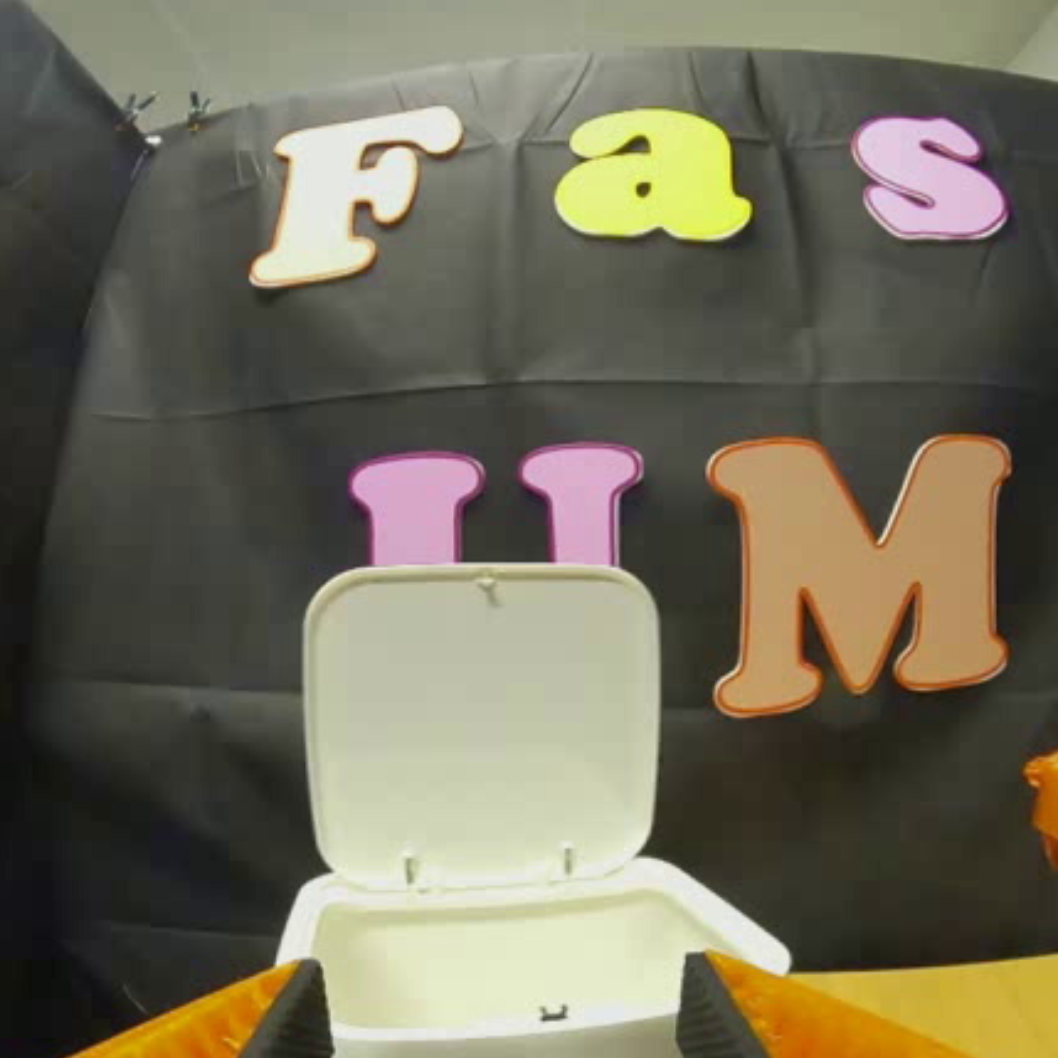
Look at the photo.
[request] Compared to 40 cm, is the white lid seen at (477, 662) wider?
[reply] no
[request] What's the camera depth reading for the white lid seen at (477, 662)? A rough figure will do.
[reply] 41 cm
